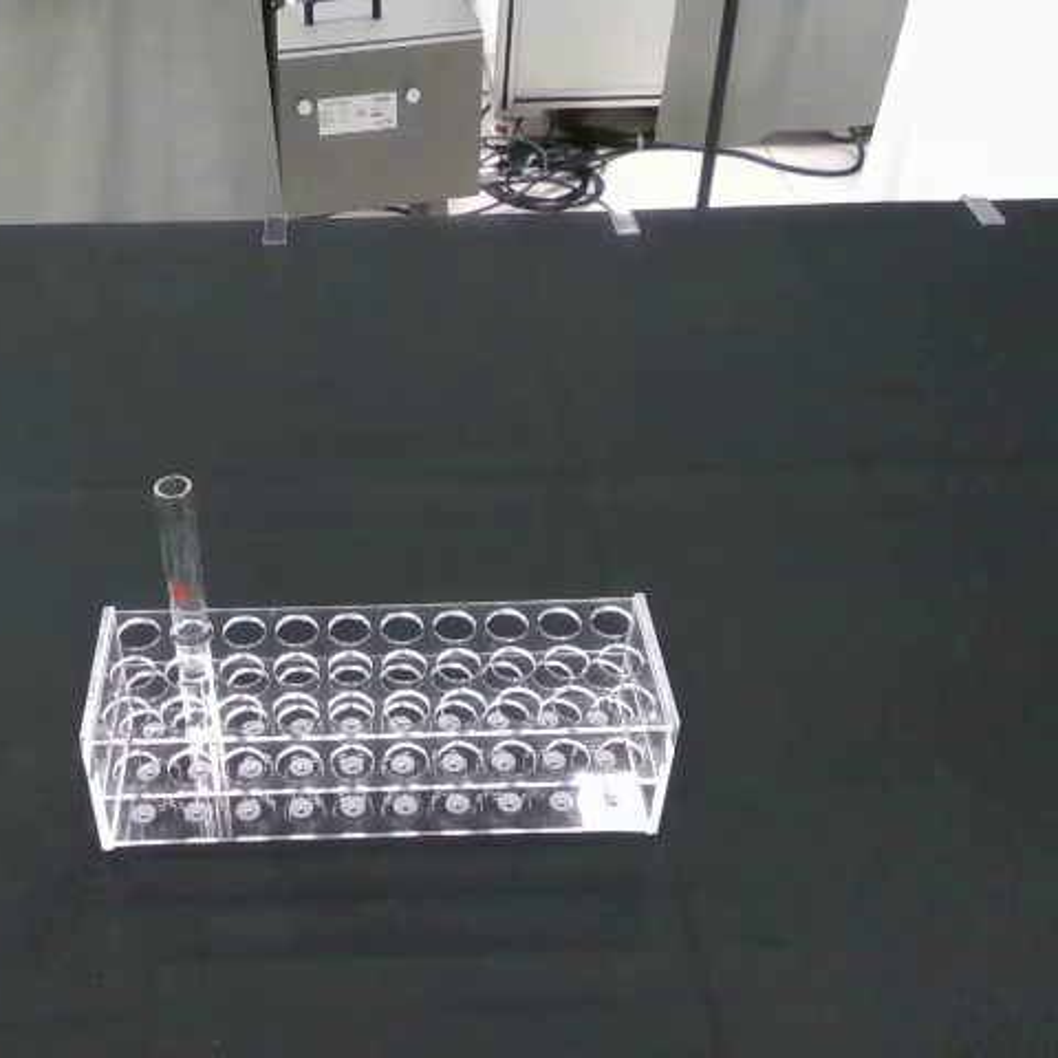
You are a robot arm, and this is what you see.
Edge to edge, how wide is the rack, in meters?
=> 0.103
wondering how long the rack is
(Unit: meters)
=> 0.250
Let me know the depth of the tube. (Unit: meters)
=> 0.587
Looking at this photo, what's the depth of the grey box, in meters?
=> 1.934
